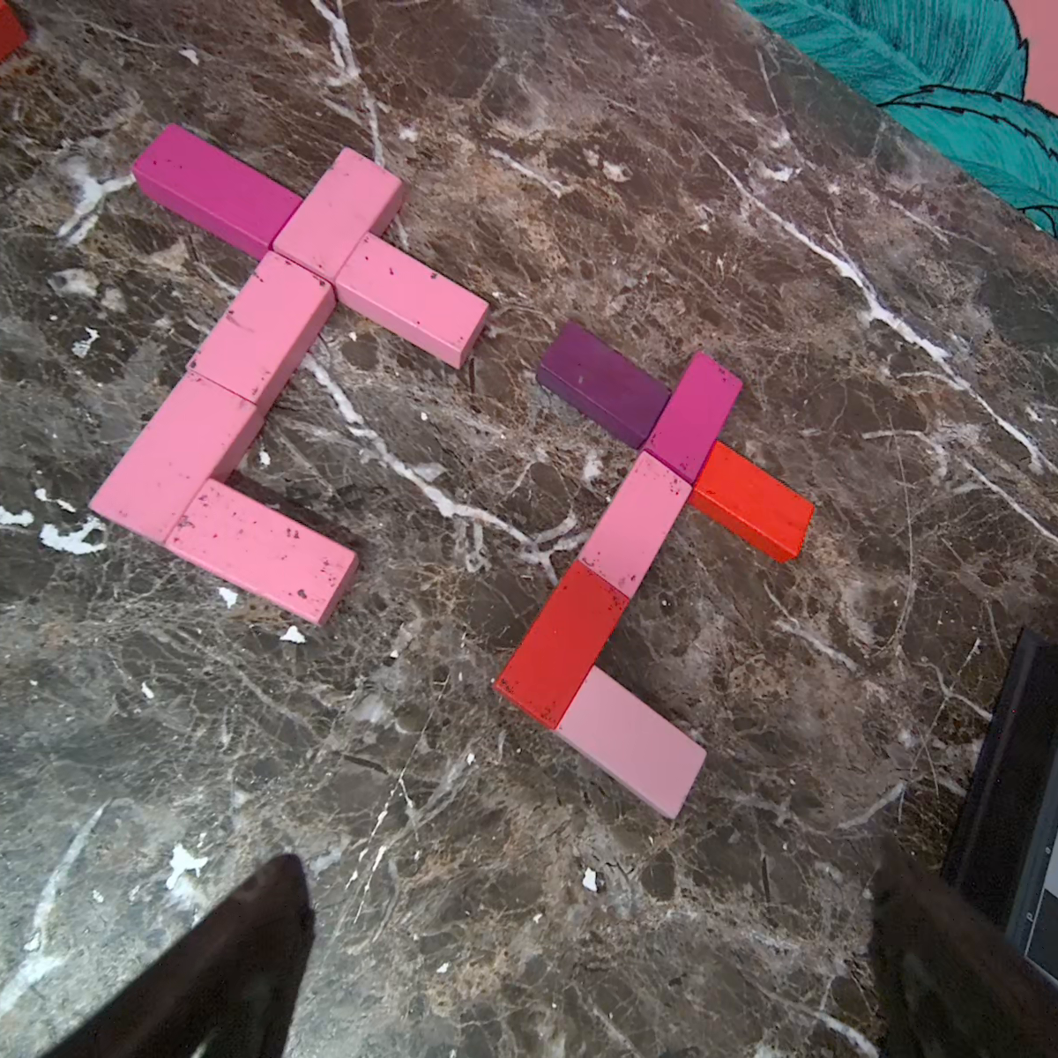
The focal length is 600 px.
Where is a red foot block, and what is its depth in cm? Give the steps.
Position in the image: (544, 674)
Endpoints: (523, 709), (604, 583)
Span in pixels = √((604 − 523)² + (709 − 583)²) = 150 px
True span ≈ 5.9 cm
Depth = focal length × true span / span in pixels = 600 × 5.9 / 150 = 23.6 cm
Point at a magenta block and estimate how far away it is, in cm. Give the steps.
Position in the image: (191, 178)
Endpoints: (194, 223), (232, 157)
Span in pixels = √((232 − 194)² + (223 − 157)²) = 76 px
True span ≈ 3.2 cm
Depth = focal length × true span / span in pixels = 600 × 3.2 / 76 = 25.3 cm
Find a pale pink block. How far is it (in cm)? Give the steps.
Position in the image: (244, 541)
Endpoints: (186, 511), (342, 593)
Span in pixels = √((342 − 186)² + (593 − 511)²) = 176 px
True span ≈ 6.3 cm
Depth = focal length × true span / span in pixels = 600 × 6.3 / 176 = 21.5 cm
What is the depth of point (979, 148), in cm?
43.1
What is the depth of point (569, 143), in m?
0.327
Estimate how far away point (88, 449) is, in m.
0.230
